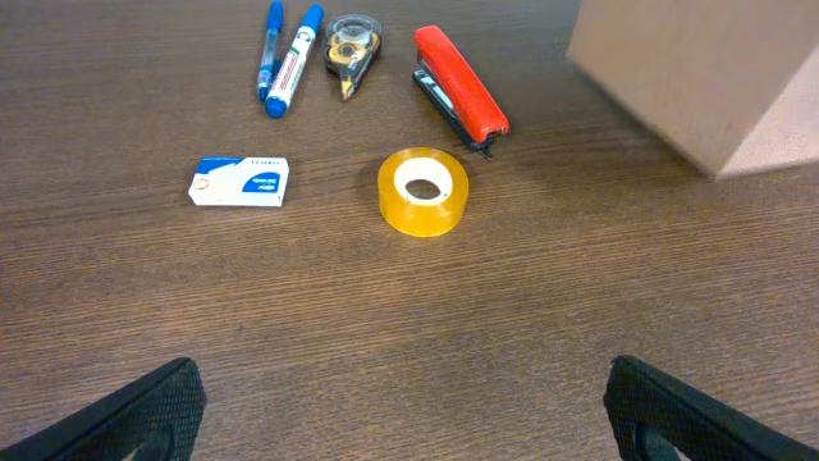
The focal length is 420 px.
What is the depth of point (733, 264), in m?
0.242
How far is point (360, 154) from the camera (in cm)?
28.2
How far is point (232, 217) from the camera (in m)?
0.248
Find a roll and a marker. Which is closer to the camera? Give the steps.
Roll: pixel (419, 217), depth ≈ 23.6 cm
Marker: pixel (283, 90), depth ≈ 29.3 cm
Comparison: 23.6 < 29.3
Closer to the camera: roll
